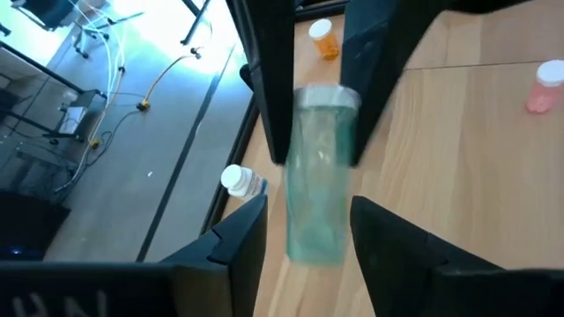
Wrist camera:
[request] What is the vertical displacement of the pink bottle located at (545, 88) from the gripper axis in the end effector's frame?
[A] up by 26 millimeters [B] down by 26 millimeters
[reply] A
[request] Lateral offset, tool tip to the teal bottle located at (319, 184) in millimetres?
[reply] right by 2 millimeters
[request] How far must the jaws travel forward to reach the level of the pink bottle located at (545, 88)?
[A] 207 millimeters [B] 447 millimeters
[reply] A
[request] Along the gripper's axis, how far is the white bottle located at (242, 183) ahead of the jaws?
[A] 179 millimeters [B] 310 millimeters
[reply] B
[request] in my own camera frame should I move up or down so I'm pointing straight at the teal bottle located at (319, 184)
[A] up [B] down
[reply] A
[request] what sideways move puts the gripper in line with the pink bottle located at (545, 88)?
[A] right by 261 millimeters [B] left by 261 millimeters
[reply] A
[request] Quick one: is the white bottle located at (242, 183) leftward of the tool tip?
[A] Yes [B] No
[reply] A
